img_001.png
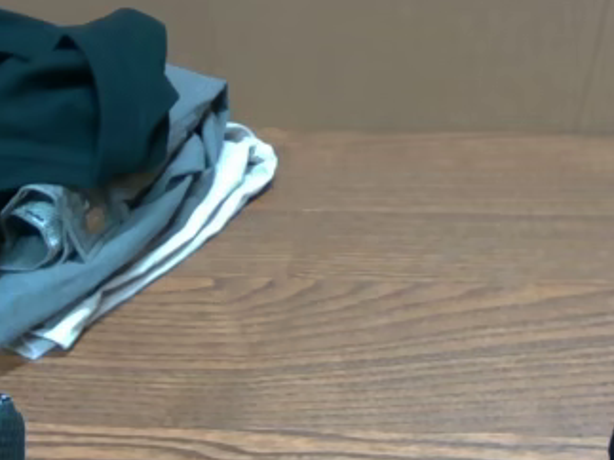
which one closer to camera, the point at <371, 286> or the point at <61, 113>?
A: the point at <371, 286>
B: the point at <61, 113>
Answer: B
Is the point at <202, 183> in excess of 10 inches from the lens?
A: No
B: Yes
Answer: B
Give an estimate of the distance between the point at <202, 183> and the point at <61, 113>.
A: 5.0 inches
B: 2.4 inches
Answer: A
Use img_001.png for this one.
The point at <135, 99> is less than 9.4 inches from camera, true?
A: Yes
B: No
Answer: B
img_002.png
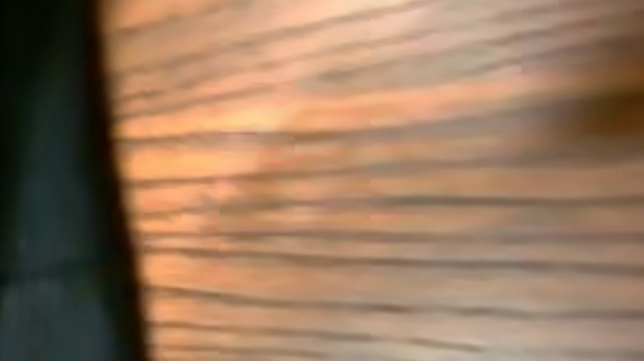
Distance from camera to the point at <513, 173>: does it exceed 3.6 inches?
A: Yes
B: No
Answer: A
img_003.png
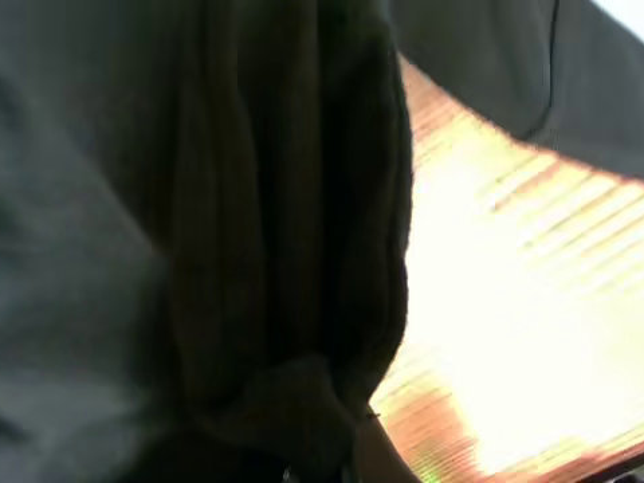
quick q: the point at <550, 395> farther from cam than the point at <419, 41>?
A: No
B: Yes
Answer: B
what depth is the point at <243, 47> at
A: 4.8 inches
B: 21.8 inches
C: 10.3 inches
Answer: A
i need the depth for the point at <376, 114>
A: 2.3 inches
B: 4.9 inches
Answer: B
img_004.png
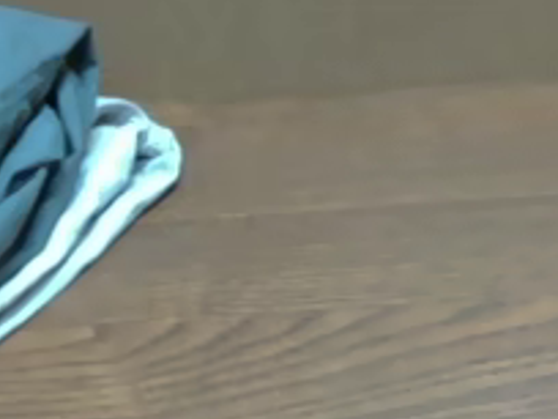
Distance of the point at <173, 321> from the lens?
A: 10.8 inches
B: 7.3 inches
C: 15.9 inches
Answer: C
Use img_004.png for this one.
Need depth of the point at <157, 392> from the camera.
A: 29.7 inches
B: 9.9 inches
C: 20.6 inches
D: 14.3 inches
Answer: D
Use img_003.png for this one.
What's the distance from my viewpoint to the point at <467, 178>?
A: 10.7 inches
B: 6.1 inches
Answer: B
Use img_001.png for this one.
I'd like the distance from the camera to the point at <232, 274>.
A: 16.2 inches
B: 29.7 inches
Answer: A
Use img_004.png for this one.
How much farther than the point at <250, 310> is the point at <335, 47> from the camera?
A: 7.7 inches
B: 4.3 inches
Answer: A
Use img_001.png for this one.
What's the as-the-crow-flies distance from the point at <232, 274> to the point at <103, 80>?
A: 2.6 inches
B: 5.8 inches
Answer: B
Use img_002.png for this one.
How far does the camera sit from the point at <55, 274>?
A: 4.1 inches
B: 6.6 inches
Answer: B
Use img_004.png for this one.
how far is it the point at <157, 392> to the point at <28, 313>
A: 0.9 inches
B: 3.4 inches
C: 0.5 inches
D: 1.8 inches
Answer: B
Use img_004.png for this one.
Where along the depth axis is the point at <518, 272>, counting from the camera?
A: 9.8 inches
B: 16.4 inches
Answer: B
